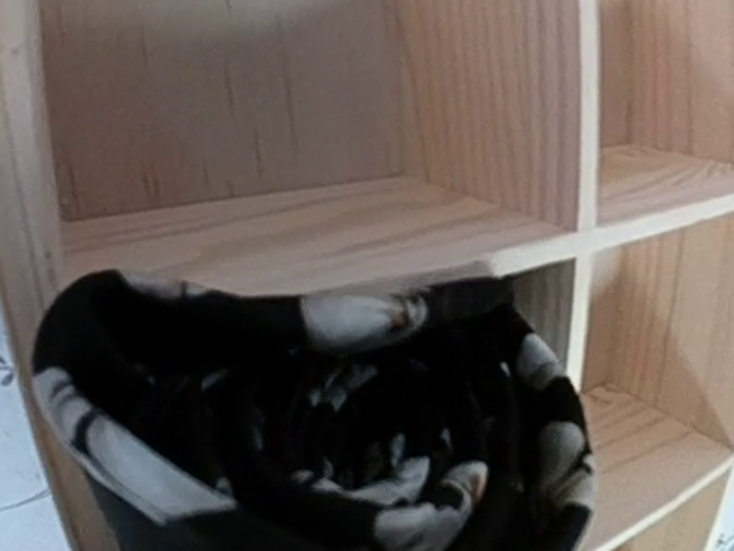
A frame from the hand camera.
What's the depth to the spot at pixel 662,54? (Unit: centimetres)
Roughly 14.2 cm.
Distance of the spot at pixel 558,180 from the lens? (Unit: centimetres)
Roughly 9.5 cm.
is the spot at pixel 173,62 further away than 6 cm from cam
Yes.
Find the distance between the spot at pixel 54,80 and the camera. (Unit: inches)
Roughly 3.8 in.
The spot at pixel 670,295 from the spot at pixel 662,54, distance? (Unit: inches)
Roughly 2.5 in.
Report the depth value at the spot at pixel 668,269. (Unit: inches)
Roughly 6.1 in.
